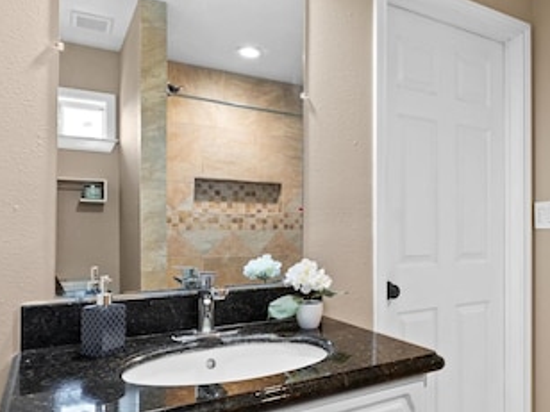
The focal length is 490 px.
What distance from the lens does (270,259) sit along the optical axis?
1545 millimetres

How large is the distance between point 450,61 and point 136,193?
1457mm

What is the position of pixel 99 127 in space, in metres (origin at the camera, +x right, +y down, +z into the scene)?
(-0.45, -0.20, 1.42)

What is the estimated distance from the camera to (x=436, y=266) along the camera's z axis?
1.99 m

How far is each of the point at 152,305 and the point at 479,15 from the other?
69.0 inches

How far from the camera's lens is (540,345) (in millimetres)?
2075

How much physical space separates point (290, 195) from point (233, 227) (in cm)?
22

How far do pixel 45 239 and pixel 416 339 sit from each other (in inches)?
54.4

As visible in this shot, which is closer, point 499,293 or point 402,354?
point 402,354

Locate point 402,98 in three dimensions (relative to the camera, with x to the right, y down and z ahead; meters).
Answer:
(0.53, -0.44, 1.97)

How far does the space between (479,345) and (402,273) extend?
23.0 inches

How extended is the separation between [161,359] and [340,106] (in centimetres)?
101

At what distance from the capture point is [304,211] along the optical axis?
5.40 feet

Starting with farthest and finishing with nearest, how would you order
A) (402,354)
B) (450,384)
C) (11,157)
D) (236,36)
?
(450,384) → (236,36) → (11,157) → (402,354)

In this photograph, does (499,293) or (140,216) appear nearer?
(140,216)

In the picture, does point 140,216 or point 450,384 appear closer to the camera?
point 140,216

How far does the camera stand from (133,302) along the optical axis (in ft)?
4.67

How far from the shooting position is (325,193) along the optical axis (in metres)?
1.68

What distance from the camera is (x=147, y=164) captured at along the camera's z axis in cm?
146

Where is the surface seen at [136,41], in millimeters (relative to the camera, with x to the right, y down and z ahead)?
(-363, -449, 1482)

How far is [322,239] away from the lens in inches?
65.7

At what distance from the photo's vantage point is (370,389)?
3.41 feet

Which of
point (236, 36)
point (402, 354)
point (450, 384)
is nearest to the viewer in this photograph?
point (402, 354)
